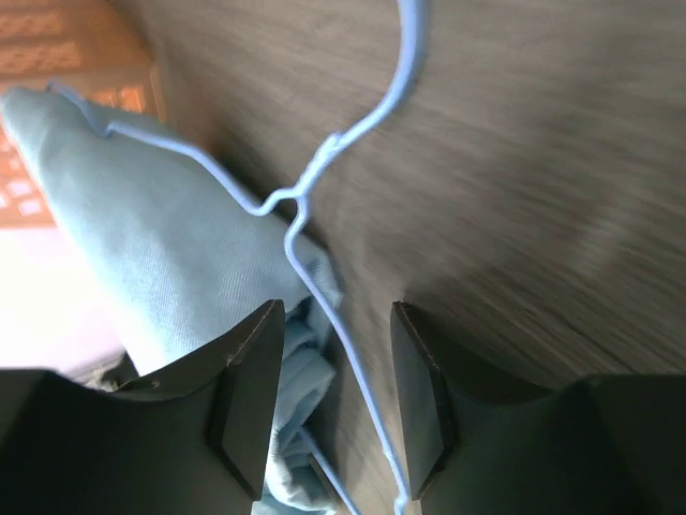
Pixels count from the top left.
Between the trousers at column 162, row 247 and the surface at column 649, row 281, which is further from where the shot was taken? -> The trousers at column 162, row 247
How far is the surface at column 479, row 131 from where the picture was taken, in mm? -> 99 mm
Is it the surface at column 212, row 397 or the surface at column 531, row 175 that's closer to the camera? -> The surface at column 212, row 397
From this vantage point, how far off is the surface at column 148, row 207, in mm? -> 198 mm
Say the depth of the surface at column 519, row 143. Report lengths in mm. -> 91 mm
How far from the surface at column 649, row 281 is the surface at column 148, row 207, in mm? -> 195 mm
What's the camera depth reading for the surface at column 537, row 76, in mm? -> 83 mm
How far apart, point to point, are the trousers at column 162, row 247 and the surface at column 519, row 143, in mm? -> 155 mm
